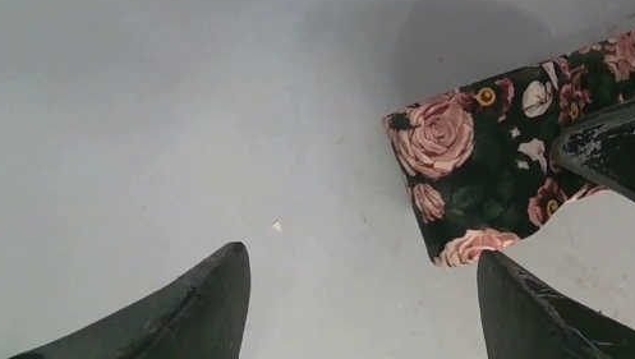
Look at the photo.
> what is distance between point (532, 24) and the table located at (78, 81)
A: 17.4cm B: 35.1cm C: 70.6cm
A
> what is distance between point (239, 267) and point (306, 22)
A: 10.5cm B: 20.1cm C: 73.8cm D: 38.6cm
A
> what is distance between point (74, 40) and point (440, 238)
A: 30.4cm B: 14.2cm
B
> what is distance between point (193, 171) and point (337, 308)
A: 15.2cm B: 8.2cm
B
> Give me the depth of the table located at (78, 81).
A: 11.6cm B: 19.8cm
B
